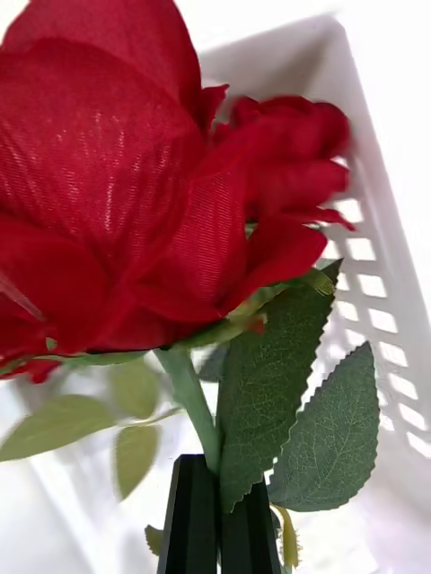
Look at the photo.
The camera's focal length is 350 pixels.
Input: Estimate how far from the lens the spot at column 383, row 325 is.
1) 42.9cm 2) 23.6cm
Output: 2
Input: Say which is more distant from the camera: the spot at column 417, row 230 or the spot at column 156, row 387.
1) the spot at column 417, row 230 2) the spot at column 156, row 387
Output: 2
Input: please estimate depth for the spot at column 329, row 248
1) 17.5cm 2) 25.9cm 3) 8.0cm 4) 11.8cm
Output: 2
Input: Determine the distance from the spot at column 171, row 424 to the spot at column 329, row 248.
1) 18.7cm 2) 10.2cm
Output: 1
Input: In this picture, how far from the camera is the spot at column 118, row 529?
1) 7.9cm 2) 57.6cm 3) 29.7cm 4) 15.3cm
Output: 3
